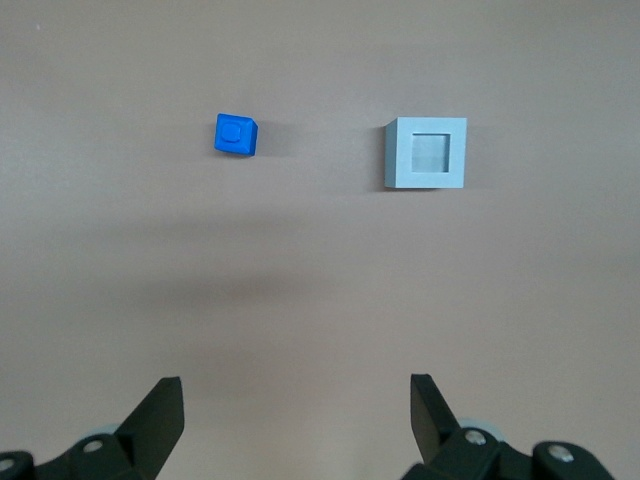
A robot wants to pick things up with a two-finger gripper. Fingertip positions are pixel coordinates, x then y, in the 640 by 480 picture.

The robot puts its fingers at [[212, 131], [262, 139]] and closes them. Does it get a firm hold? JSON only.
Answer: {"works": true}

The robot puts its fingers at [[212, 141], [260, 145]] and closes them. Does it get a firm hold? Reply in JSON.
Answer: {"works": true}

